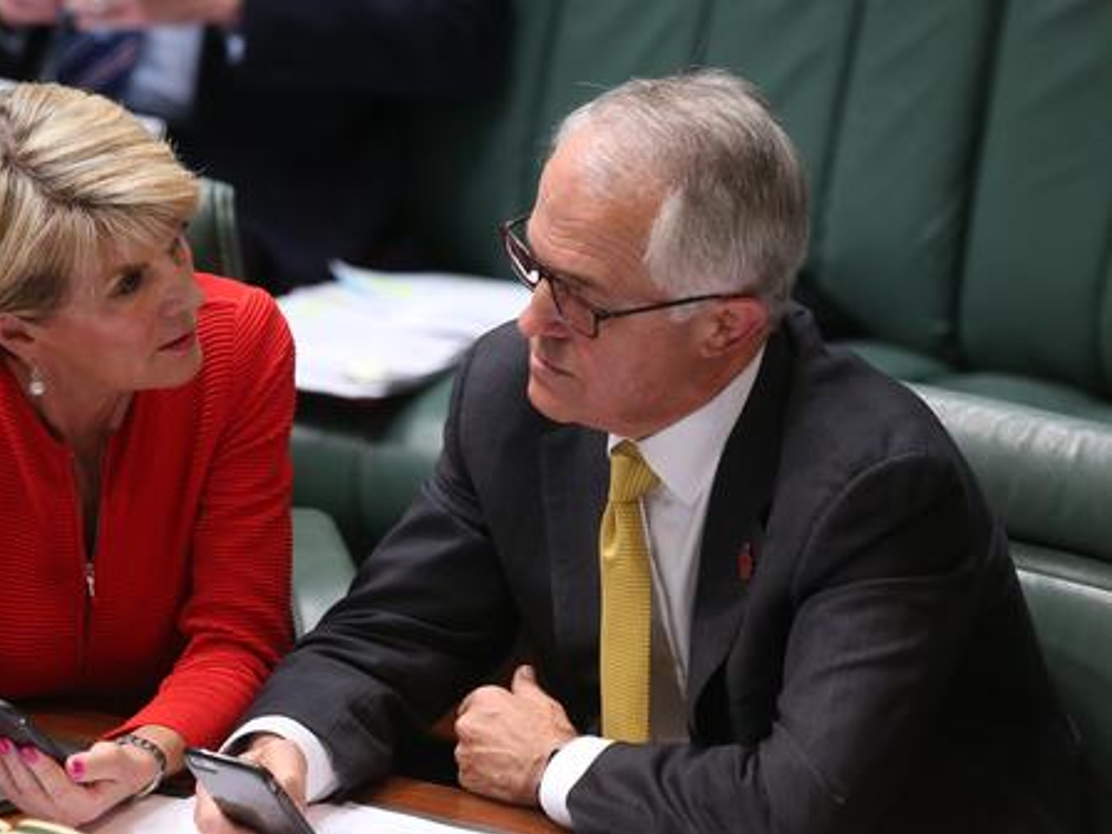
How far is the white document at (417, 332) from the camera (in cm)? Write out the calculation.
Edge pixels: (277, 299), (512, 319)
Real span ≈ 20.6 cm
Span in the image = √((512 - 277)² + (319 - 299)²) = 236 px
Focal length ≈ 8650 px
Distance = focal length · real span / span in the image = 8650 · 20.6 / 236 = 755.0 cm
